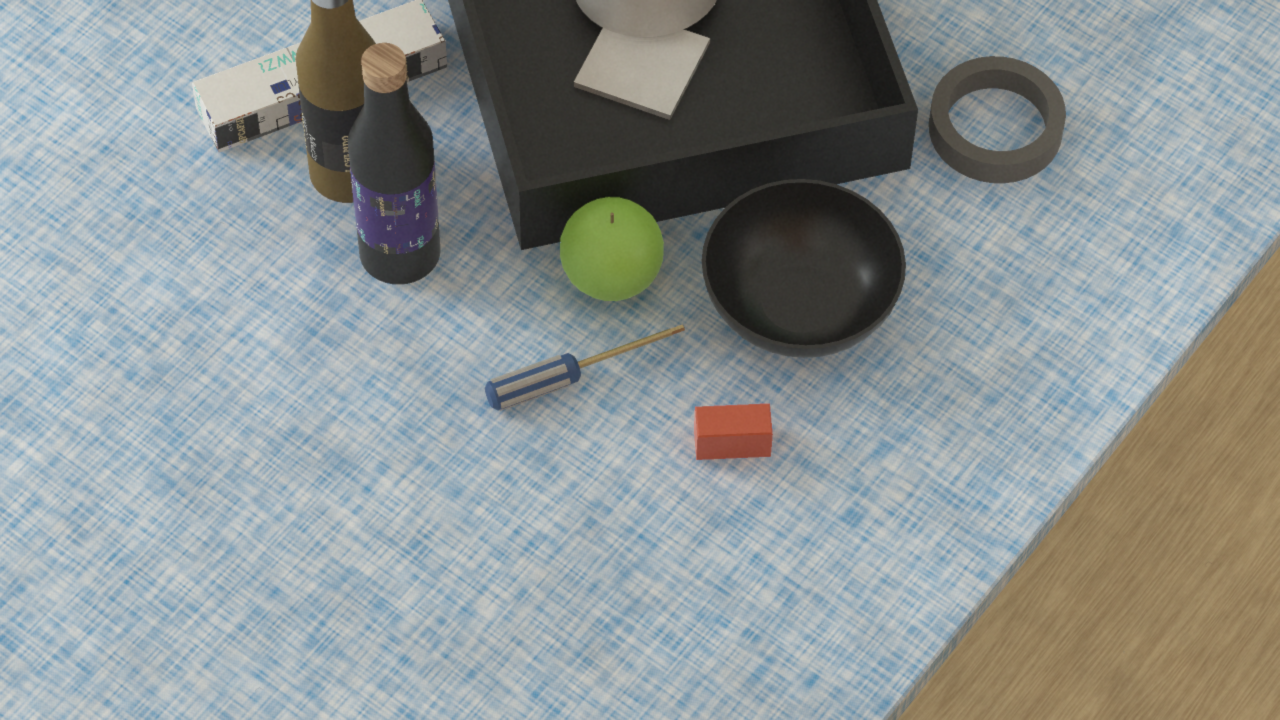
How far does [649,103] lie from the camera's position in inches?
102.13

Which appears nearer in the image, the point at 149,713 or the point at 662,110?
the point at 149,713

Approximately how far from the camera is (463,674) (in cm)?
234.6

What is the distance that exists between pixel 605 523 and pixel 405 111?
1.049 ft

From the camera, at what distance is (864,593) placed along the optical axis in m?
2.382

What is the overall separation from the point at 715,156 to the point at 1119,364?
0.329 meters

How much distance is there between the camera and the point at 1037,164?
8.409ft

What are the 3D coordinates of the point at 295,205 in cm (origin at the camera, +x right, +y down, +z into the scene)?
(-25.6, -11.5, 255.2)

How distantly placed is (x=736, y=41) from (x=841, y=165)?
152mm

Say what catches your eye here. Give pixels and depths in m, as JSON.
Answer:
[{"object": "tile", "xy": [642, 69], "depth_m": 2.611}, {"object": "bowl", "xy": [803, 267], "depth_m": 2.522}]

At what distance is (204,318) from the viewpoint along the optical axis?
2498 millimetres

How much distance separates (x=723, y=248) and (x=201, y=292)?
0.382 meters

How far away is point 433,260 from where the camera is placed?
8.250 ft

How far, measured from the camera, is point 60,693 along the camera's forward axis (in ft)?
7.659

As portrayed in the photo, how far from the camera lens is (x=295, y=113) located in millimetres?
2580

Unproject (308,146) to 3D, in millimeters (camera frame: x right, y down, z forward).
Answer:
(-243, -156, 2519)
